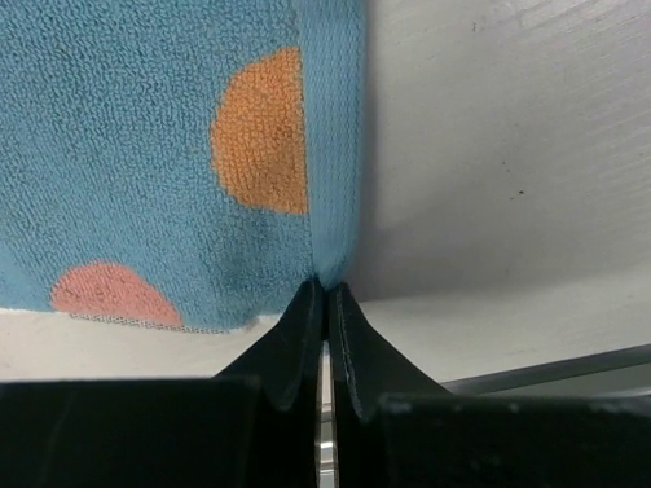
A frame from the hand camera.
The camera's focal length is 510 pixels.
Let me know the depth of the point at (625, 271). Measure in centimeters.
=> 12.6
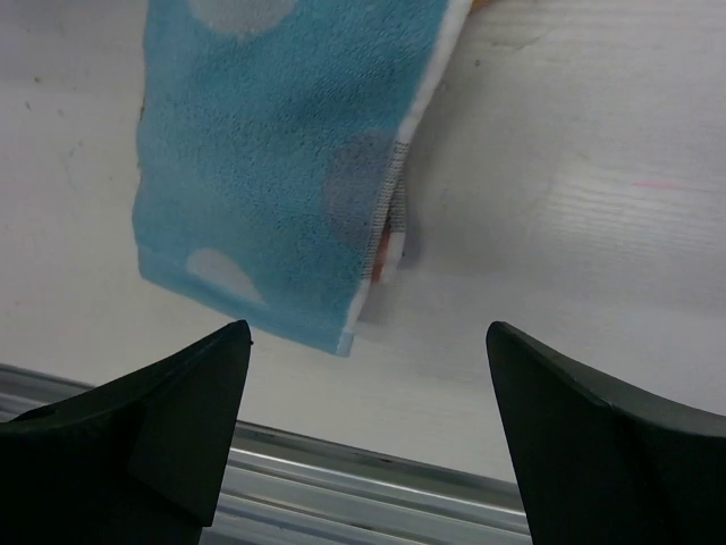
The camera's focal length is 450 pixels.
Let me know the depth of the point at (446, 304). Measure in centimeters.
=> 20.9
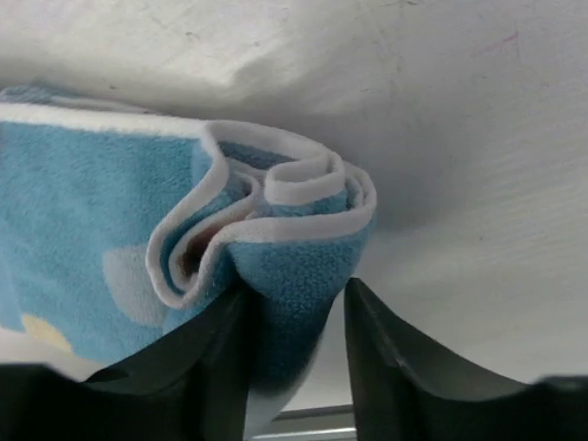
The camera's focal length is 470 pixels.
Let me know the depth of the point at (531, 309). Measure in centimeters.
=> 17.5
